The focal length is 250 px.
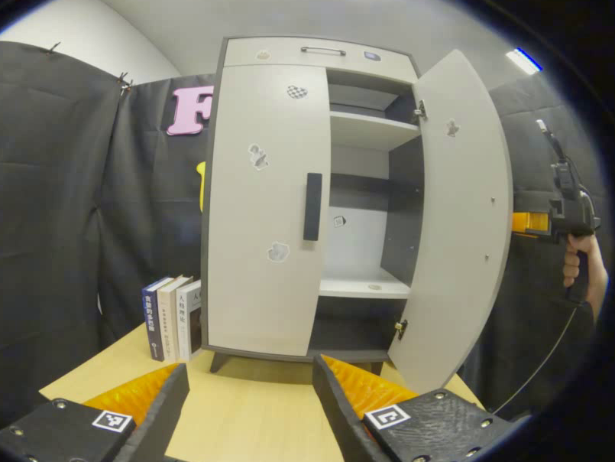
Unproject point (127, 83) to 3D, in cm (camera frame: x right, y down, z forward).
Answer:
(-106.4, -114.9, 98.5)

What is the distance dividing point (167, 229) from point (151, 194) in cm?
22.5

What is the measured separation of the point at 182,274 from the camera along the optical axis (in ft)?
3.547

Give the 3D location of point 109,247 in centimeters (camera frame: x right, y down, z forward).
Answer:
(-104.0, 8.9, 98.4)

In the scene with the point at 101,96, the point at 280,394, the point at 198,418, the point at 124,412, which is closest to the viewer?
the point at 124,412

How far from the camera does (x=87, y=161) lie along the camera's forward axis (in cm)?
83.6

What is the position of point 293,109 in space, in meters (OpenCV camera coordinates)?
(-0.016, -0.341, 0.542)

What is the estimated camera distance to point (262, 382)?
60.3 centimetres

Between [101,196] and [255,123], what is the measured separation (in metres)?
1.067

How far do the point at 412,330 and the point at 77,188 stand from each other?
1.523 metres

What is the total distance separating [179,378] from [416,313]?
1.966 feet

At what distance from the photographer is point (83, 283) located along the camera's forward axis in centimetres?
80.7

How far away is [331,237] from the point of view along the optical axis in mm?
760

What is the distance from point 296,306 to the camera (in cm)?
58.8

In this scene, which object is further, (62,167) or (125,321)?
(125,321)

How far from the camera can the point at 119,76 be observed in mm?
947

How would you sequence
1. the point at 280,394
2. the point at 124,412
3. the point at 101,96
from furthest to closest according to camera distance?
the point at 101,96, the point at 280,394, the point at 124,412

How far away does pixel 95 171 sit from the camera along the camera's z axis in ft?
2.989

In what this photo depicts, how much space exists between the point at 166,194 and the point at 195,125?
45.0cm

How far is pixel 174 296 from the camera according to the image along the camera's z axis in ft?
2.079

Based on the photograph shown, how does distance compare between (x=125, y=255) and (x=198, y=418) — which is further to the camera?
(x=125, y=255)

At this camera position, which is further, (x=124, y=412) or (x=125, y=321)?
(x=125, y=321)

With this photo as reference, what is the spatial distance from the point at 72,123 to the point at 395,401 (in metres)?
1.524
